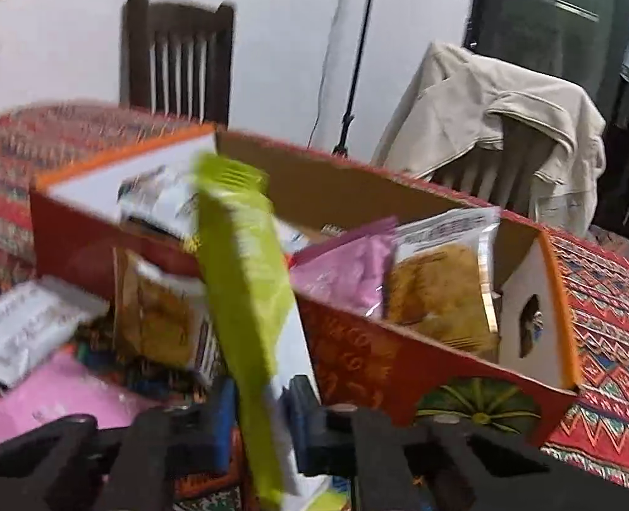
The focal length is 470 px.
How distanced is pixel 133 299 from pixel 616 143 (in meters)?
3.241

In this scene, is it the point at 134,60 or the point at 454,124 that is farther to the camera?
the point at 454,124

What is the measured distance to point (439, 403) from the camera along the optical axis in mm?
202

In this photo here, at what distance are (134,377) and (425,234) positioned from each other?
0.567 ft

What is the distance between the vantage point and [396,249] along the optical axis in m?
0.253

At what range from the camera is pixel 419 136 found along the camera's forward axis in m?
1.120

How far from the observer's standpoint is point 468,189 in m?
1.185

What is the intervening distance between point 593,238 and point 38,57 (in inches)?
128.08

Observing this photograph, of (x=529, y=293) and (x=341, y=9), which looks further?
(x=341, y=9)

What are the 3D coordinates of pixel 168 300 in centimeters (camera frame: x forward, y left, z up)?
(21.8, 7.0, -2.1)

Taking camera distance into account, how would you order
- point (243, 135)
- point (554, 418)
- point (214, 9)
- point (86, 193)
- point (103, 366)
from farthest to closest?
point (214, 9) → point (243, 135) → point (86, 193) → point (103, 366) → point (554, 418)

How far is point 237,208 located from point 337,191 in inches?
11.34

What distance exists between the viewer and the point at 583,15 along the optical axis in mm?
1574

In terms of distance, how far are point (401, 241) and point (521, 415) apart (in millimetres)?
113

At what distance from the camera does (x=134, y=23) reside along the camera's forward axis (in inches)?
32.17

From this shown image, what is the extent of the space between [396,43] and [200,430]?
1862 millimetres

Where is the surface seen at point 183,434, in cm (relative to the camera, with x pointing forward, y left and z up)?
(9.0, 2.7, -3.7)

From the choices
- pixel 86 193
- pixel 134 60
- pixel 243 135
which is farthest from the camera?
pixel 134 60

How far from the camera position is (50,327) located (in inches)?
9.09

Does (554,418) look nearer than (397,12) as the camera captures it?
Yes

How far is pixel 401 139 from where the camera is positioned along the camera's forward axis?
1.152 metres

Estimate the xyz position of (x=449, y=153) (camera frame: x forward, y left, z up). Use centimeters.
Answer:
(111.2, -33.6, 25.2)

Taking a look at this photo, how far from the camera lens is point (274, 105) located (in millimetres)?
1547
